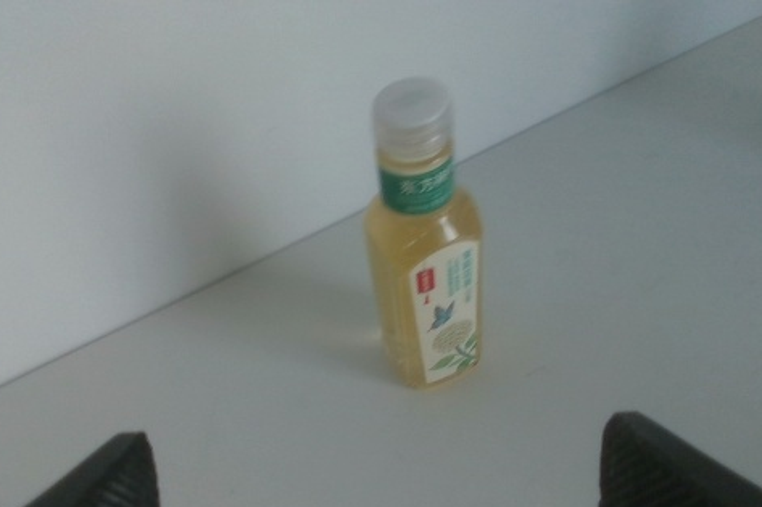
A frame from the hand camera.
Q: need width of the bottle at column 421, row 214
A: 65 millimeters
Q: Along the viewing direction, how far away is the colourful label at column 443, row 279?
A: 411 millimeters
